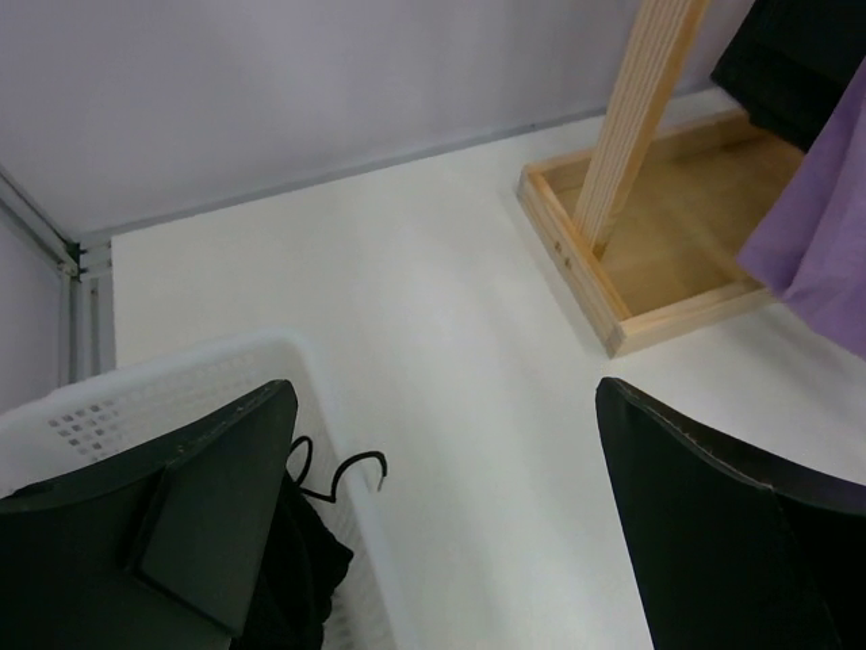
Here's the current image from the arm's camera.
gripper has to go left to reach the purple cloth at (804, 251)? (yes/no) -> no
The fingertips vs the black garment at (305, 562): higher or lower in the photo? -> The fingertips are higher in the photo.
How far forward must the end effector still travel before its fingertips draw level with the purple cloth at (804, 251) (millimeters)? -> The gripper's remaining advance to be level with the purple cloth at (804, 251) is 225 millimeters.
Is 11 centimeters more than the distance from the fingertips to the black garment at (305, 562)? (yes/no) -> no
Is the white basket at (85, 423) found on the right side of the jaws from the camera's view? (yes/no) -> no
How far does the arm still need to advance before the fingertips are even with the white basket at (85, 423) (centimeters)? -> The remaining forward travel before the fingers are even with the white basket at (85, 423) is 12.6 centimeters.
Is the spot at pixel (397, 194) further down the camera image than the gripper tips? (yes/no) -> No.
